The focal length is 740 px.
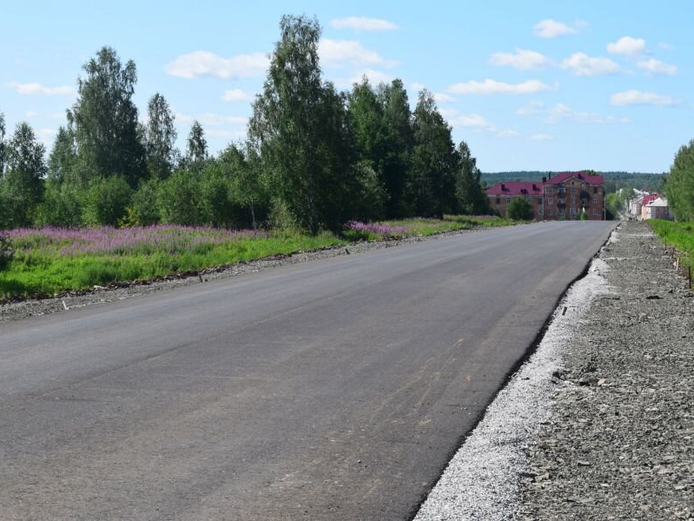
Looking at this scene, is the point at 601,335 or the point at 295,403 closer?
the point at 295,403

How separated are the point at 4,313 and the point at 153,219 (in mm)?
34885

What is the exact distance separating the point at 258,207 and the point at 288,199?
19.8 ft

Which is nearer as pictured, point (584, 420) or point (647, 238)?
point (584, 420)

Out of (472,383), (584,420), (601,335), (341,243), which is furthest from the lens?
(341,243)

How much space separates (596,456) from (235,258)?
20.9 metres

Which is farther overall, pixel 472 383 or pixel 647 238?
pixel 647 238

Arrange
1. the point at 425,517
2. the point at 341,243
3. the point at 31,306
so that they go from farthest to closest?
the point at 341,243
the point at 31,306
the point at 425,517

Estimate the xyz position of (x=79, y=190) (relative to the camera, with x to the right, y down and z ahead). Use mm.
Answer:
(-20837, -5483, 57436)

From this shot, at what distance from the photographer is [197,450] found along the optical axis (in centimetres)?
535

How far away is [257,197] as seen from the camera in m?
43.3

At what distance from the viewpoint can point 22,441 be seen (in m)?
5.48

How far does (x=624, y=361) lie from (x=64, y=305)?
10176 mm

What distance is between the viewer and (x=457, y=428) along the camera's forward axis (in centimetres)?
601

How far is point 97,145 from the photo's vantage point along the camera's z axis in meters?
64.4

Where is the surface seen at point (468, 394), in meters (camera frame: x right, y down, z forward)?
(1.16, 1.27, 7.10)

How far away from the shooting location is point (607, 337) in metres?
10.4

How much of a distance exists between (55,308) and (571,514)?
38.5 ft

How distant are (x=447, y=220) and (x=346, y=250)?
143 ft

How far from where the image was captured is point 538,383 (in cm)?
765

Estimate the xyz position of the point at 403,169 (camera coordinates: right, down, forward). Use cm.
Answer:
(545, -883, 7201)

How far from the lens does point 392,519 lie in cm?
419

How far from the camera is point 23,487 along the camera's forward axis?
456 centimetres
